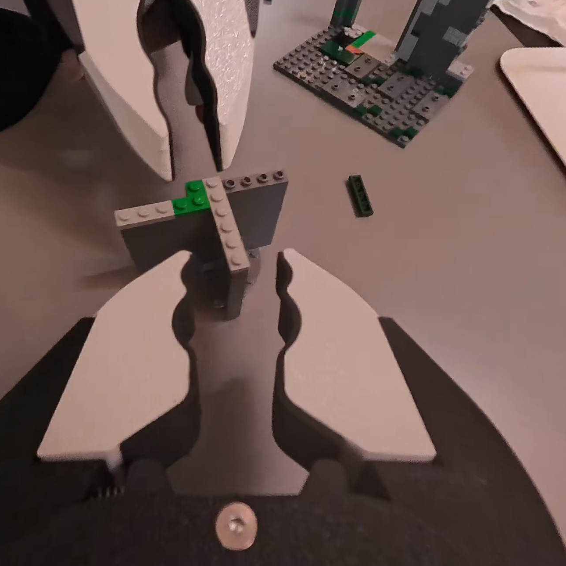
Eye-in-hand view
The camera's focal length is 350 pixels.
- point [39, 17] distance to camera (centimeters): 13.0
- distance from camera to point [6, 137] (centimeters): 22.2
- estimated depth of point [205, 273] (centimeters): 19.3
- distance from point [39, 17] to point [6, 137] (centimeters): 13.2
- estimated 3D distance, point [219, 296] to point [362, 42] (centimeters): 26.8
